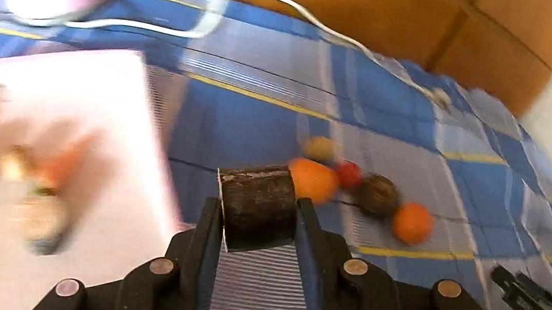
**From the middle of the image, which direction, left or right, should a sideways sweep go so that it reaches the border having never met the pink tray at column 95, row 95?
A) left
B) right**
B

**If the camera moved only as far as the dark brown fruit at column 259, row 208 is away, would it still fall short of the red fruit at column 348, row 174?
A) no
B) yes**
B

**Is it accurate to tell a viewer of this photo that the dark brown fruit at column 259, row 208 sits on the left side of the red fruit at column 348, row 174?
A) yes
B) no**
A

